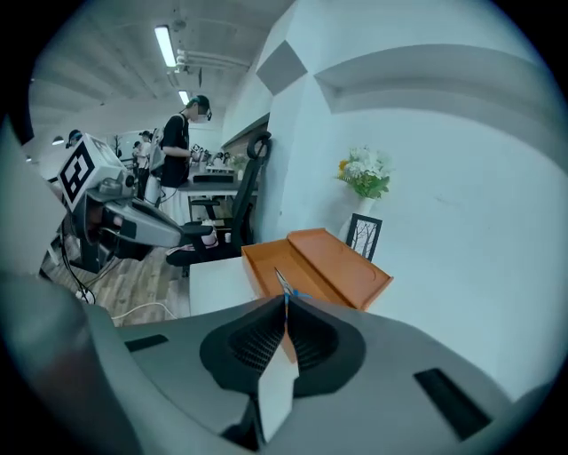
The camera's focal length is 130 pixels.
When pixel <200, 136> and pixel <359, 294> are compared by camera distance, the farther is pixel <200, 136>.
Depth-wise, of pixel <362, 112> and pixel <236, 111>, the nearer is pixel <362, 112>.
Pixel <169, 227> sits 13.9cm from the camera.
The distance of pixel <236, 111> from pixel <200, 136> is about 295.3cm.
